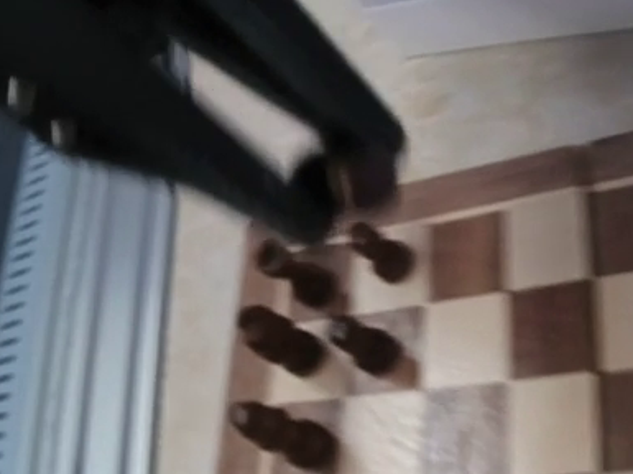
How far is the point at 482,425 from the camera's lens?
257mm

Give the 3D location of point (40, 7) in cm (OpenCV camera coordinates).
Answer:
(-4.4, -3.7, 12.8)

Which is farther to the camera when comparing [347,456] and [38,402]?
[38,402]

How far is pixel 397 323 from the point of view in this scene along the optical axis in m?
0.292

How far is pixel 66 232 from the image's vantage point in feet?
1.522

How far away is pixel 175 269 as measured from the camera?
1.326 feet

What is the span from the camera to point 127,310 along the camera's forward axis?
0.408 metres

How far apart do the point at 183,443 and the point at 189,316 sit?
6.1 centimetres

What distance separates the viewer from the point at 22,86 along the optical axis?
13.1 centimetres

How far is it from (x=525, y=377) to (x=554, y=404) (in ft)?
0.044

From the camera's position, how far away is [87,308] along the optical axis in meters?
0.425

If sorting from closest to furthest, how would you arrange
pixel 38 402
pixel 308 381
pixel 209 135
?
1. pixel 209 135
2. pixel 308 381
3. pixel 38 402

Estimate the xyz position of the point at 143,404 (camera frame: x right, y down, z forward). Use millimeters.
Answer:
(-79, 77, 376)

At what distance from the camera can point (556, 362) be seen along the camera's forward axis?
0.253 metres

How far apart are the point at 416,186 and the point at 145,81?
0.635 ft

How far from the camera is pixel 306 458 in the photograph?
0.279m

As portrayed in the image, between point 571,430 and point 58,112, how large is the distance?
17.6cm

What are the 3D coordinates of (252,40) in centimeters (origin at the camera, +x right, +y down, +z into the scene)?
(-1.1, -3.3, 13.7)

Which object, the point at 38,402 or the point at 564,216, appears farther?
the point at 38,402

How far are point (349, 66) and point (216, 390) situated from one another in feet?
0.796

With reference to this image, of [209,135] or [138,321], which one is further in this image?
[138,321]

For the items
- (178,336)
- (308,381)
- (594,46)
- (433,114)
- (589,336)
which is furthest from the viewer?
(178,336)
